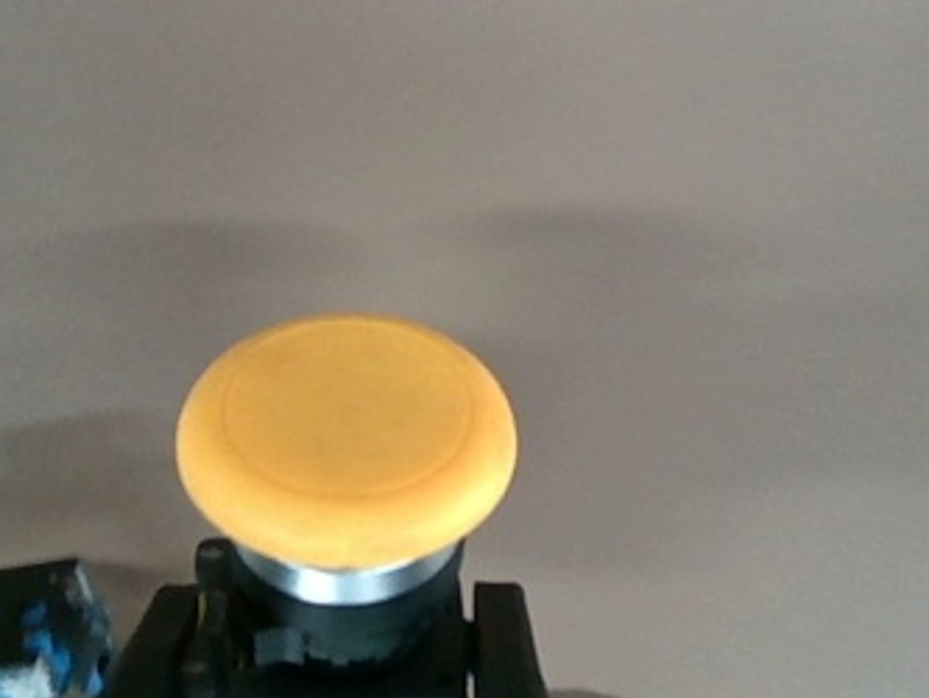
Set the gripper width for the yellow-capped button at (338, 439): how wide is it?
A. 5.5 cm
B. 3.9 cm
B
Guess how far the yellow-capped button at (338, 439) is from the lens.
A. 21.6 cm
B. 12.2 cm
B
